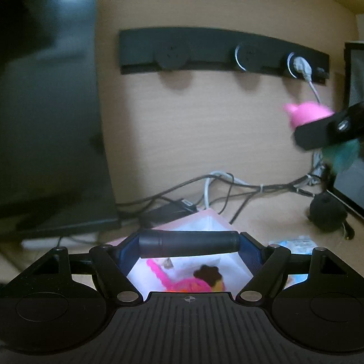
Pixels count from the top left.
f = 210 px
(1) So how far away from us is the black fuzzy ball @ x=327, y=214 in this picture?
Solution: Maybe 35 centimetres.
(2) Seen from the camera, which is farther off, the black monitor @ x=31, y=120 or the black cylinder @ x=188, y=244?
Solution: The black monitor is further away.
(3) How much distance separates the camera from the pink-rimmed white box @ x=211, y=221?
Solution: Roughly 36 centimetres from the viewpoint.
(4) does the camera sit more than 45 centimetres from the spot at x=81, y=99
Solution: No
(5) What depth does the camera see the black socket strip @ x=222, y=54 at?
Solution: Estimated at 33 centimetres.
(6) Give the depth of the spot at x=189, y=12 relative to the camera.
Solution: The depth is 29 centimetres.
